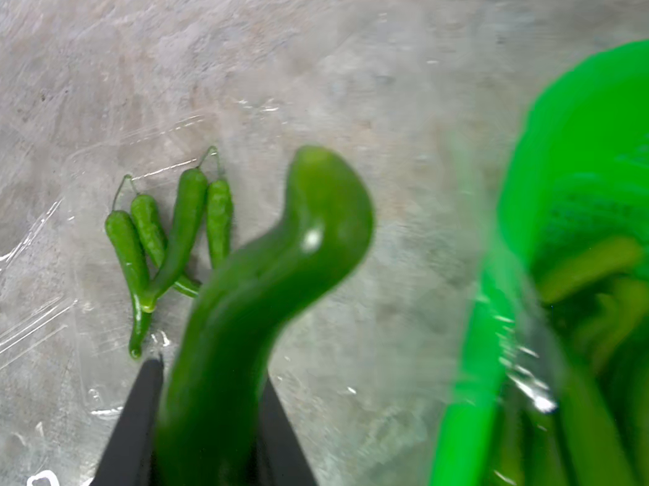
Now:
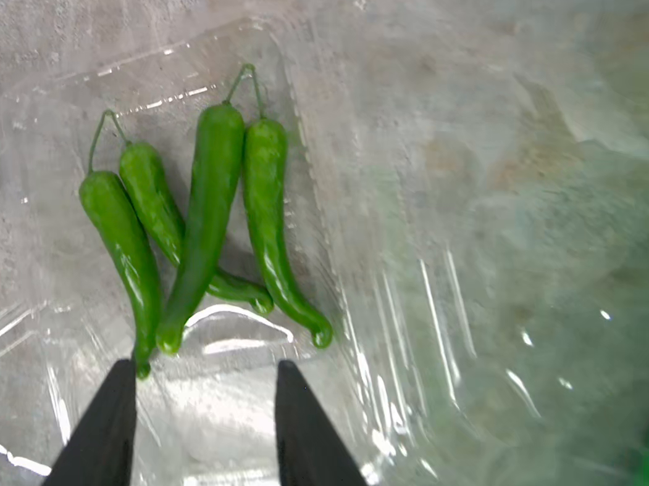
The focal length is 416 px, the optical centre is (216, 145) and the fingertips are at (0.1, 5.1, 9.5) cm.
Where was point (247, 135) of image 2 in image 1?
[208, 187]
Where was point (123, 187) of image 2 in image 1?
[131, 219]
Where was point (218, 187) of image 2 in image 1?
[188, 218]
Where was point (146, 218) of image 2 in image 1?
[143, 238]
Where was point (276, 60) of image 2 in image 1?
[231, 143]
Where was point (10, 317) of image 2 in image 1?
[49, 317]
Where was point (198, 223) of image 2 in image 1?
[174, 240]
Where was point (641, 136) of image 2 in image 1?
[453, 190]
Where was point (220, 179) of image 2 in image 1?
[190, 213]
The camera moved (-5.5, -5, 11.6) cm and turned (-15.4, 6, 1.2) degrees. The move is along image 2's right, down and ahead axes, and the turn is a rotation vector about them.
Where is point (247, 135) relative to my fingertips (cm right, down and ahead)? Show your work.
Same point in image 1: (208, 187)
Lens distortion: small
Corrected for the turn = (208, 187) rotated by (15.4, -6, -1.2) degrees = (163, 75)
Disparity in x = 163 - 247 = -84 px
Pixels from centre = 163 - 216 = -53 px
Depth = (focal length * move right - pixels from centre * move ahead) / disparity = (416 * (-5.5) - (-53) * 11.6) / (-84) = (-2288 - (-614.8)) / (-84) = -1673.2 / (-84) = 19.9 cm
Right of the camera = (x - centre x) * depth / focal length = (247 - 216) * 19.9 / 416 = 1.5 cm
Down from the camera = (y - centre y) * depth / focal length = (135 - 145) * 19.9 / 416 = -0.5 cm
Offset = (right, down, depth) - fingertips = (1.5, -0.5, 19.9) - (0.1, 5.1, 9.5) = (1.4, -5.6, 10.4) cm
Between the fingers? no
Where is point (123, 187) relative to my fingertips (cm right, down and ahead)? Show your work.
Same point in image 1: (131, 219)
Lens distortion: small
Corrected for the turn = (131, 219) rotated by (15.4, -6, -1.2) degrees = (86, 109)
Disparity in y = 109 - 187 = -78 px
Pixels from centre = 109 - 145 = -36 px
Depth = (focal length * move down - pixels from centre * move ahead) / disparity = (416 * (-5) - (-36) * 11.6) / (-78) = (-2080 - (-417.6)) / (-78) = -1662.4 / (-78) = 21.3 cm
Right of the camera: about -4.8 cm
Down from the camera: about 2.0 cm
Offset = (right, down, depth) - fingertips = (-4.8, 2.0, 21.3) - (0.1, 5.1, 9.5) = (-4.9, -3.1, 11.8) cm
Between the fingers? no
